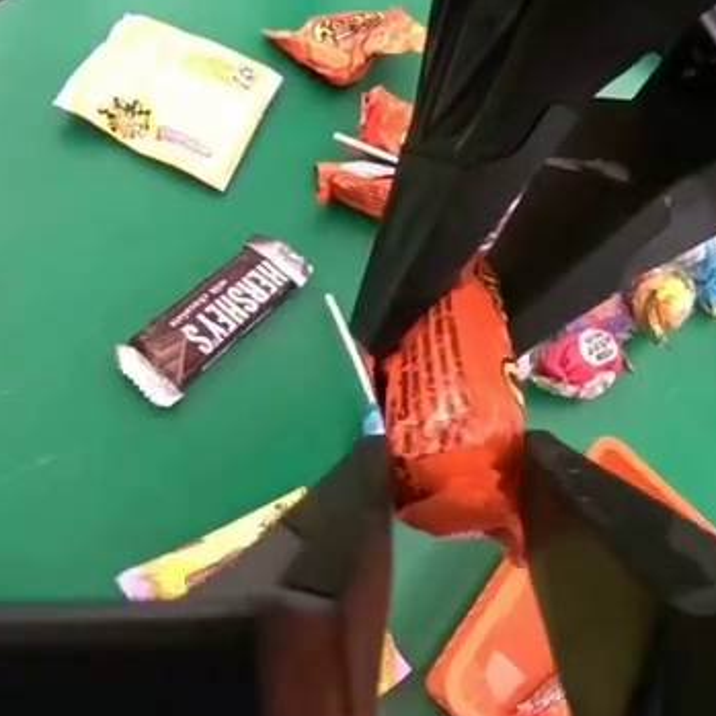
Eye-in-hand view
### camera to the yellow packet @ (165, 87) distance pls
I'd say 306 millimetres.

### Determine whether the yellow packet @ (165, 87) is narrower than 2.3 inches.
No

